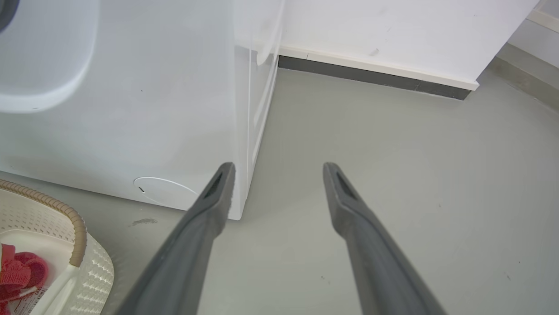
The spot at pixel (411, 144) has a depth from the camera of 61 centimeters.
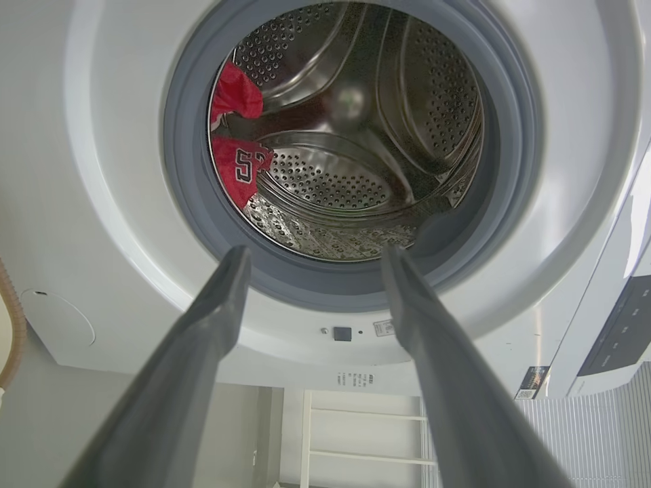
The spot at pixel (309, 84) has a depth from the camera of 62 centimeters.
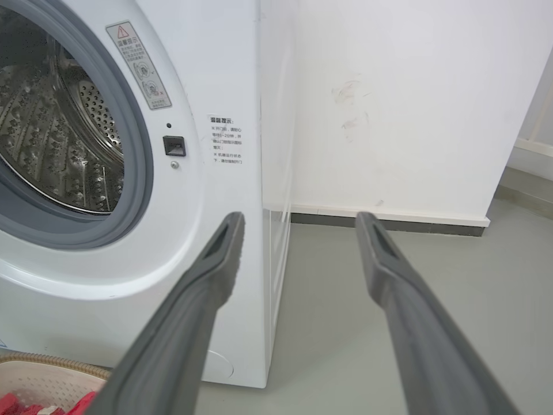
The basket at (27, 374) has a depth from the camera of 46 centimeters.
